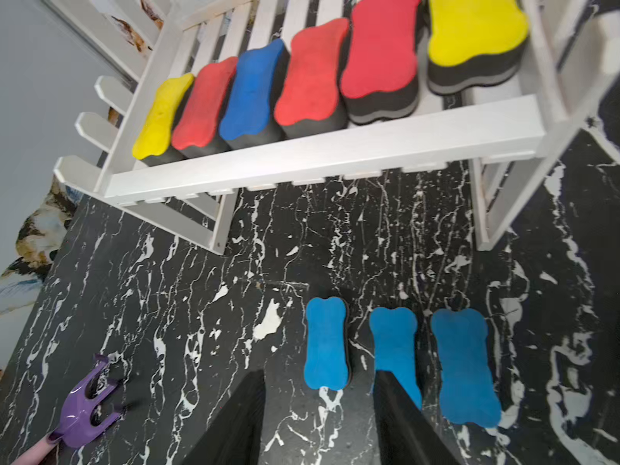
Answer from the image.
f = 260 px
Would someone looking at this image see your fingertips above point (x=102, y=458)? yes
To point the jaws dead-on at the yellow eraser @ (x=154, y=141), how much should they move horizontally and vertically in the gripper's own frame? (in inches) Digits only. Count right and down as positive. (-4.6, -2.4)
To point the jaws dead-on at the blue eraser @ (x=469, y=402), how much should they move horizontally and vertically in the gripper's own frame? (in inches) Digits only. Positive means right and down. (4.0, 3.4)
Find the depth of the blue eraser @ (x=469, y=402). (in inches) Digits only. 7.0
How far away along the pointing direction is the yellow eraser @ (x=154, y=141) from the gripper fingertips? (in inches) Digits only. 5.0
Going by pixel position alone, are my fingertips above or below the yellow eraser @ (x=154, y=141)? below
